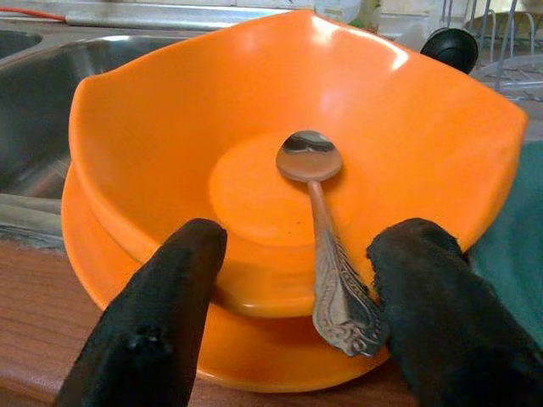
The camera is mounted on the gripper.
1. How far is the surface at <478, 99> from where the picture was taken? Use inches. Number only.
6.8
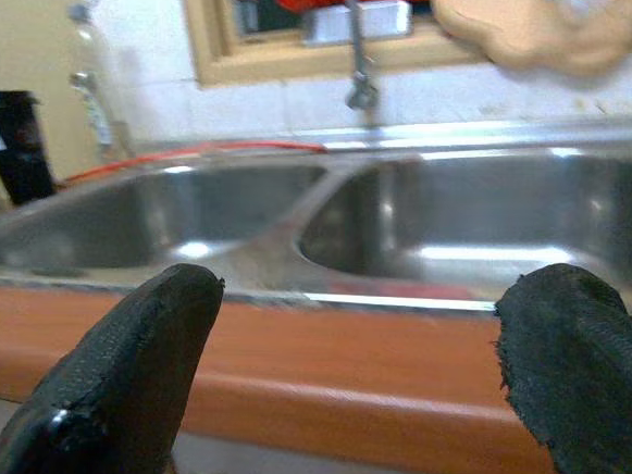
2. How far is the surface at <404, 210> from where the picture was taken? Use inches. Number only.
23.5
